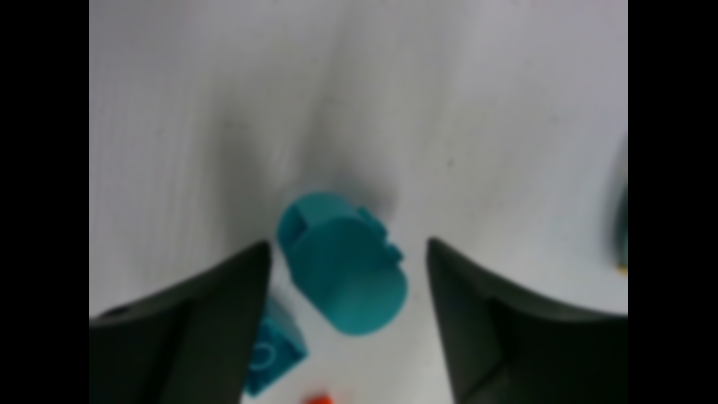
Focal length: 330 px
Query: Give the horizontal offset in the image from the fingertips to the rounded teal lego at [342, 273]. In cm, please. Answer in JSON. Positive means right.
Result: {"right_cm": -0.2}
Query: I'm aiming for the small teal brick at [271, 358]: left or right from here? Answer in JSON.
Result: {"value": "left"}
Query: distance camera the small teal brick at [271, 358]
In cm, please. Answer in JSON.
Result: {"value_cm": 14.6}
